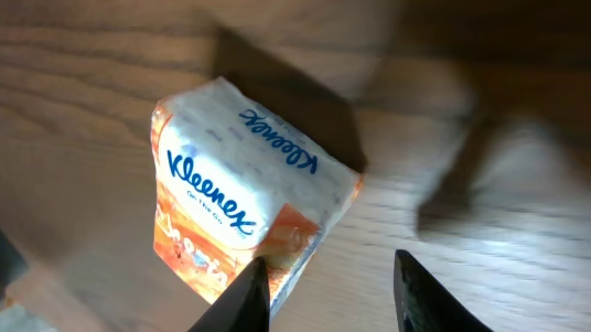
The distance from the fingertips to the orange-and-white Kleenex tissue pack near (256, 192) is 31mm.
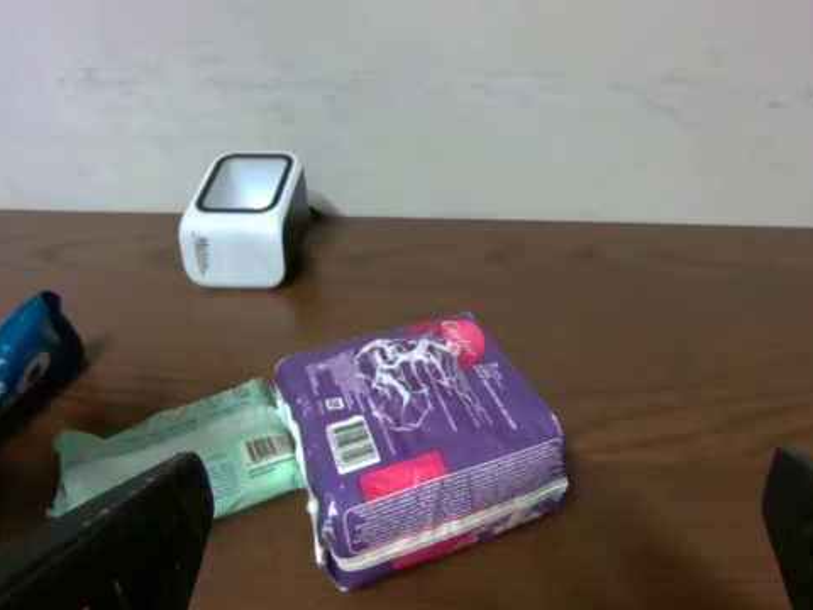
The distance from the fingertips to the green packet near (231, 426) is 232mm.
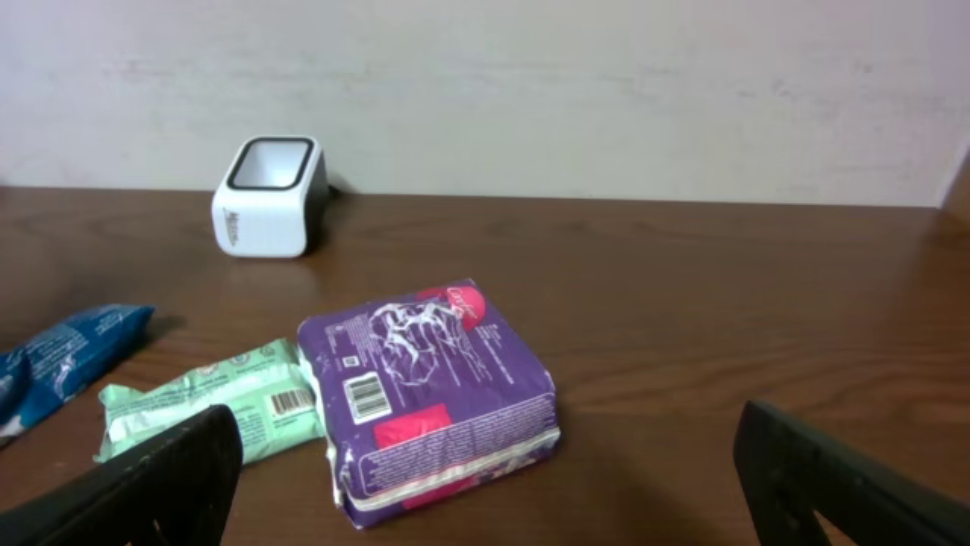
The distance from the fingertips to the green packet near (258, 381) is 232mm.
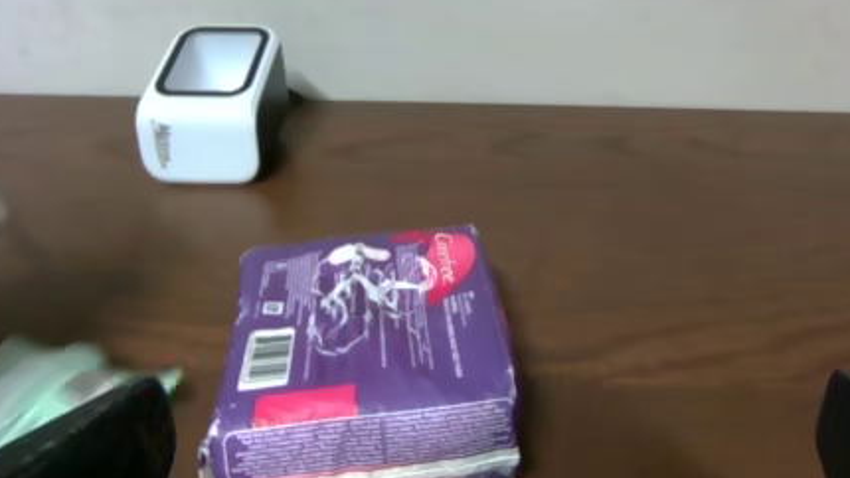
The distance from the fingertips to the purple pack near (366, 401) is 142mm.
